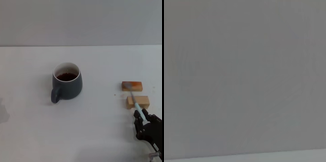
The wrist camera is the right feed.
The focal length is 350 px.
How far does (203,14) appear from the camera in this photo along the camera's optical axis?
49.2 cm

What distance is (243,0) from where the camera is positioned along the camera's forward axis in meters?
0.483

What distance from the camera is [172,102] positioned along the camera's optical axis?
1.731 ft

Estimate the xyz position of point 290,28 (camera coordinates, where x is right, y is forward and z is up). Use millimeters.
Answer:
(62, 485, 70)

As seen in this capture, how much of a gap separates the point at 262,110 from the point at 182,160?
0.484 ft

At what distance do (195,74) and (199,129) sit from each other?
85 millimetres

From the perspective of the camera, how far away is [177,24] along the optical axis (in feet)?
1.640

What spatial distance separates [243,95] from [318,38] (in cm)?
13.0

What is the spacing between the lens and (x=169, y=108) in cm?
53.0

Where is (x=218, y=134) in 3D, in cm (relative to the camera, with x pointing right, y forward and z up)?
(-3.9, 52.7, -8.1)

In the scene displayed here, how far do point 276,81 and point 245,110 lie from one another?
0.206ft

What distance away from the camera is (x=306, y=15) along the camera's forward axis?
0.480 meters

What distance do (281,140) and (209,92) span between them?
12.9 cm

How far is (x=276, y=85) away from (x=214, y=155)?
0.475ft

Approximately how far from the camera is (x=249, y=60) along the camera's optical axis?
0.499 metres

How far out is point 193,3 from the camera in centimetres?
49.0

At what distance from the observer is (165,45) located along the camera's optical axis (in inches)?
20.06

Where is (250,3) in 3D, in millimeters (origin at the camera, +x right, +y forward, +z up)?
(8, 483, 104)
